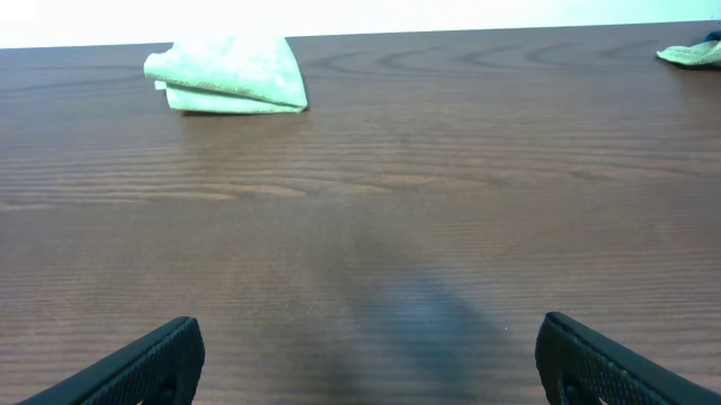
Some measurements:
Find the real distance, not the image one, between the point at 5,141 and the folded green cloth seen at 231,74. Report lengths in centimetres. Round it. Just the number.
26
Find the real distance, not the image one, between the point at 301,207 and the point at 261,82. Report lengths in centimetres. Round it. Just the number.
16
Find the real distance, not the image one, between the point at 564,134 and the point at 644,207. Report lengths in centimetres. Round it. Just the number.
11
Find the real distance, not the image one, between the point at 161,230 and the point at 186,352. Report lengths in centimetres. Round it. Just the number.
24
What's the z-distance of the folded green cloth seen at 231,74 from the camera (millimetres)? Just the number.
378
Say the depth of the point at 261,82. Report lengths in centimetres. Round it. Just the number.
39
